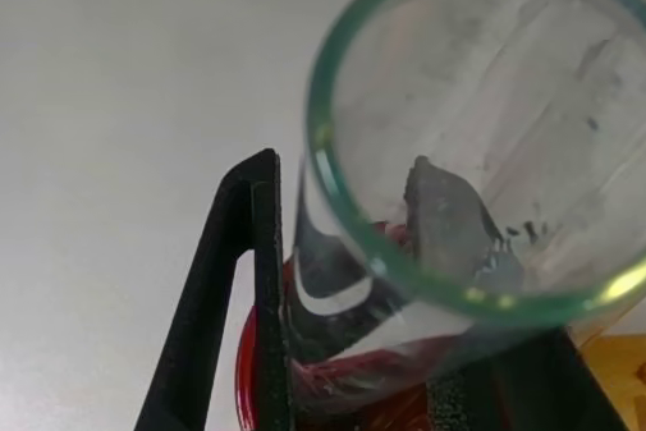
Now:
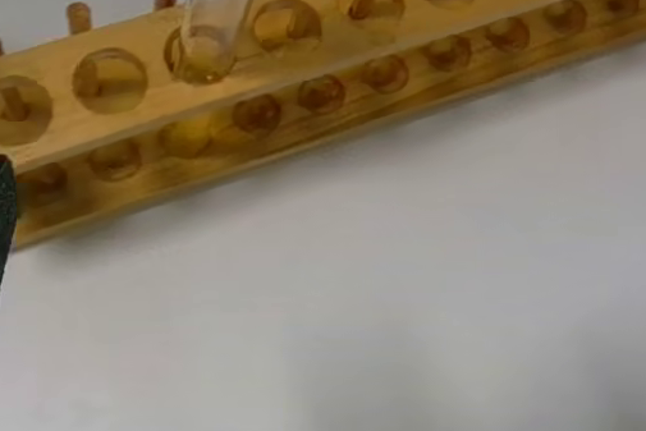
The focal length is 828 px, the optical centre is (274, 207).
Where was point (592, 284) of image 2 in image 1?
out of view
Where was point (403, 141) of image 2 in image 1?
out of view
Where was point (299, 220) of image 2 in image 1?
out of view
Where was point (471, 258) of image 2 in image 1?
out of view
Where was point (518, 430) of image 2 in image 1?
out of view
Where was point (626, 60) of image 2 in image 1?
out of view
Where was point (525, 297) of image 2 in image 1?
out of view
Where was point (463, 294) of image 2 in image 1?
out of view
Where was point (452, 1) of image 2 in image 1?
out of view
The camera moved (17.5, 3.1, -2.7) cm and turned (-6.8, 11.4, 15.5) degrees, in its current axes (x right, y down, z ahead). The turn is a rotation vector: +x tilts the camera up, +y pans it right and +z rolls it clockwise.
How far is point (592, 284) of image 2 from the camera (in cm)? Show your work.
Same point in image 1: out of view, so can't triangulate
Estimated depth ≈ 34.9 cm
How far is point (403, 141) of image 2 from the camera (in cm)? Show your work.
Same point in image 1: out of view, so can't triangulate
Estimated depth ≈ 35.7 cm
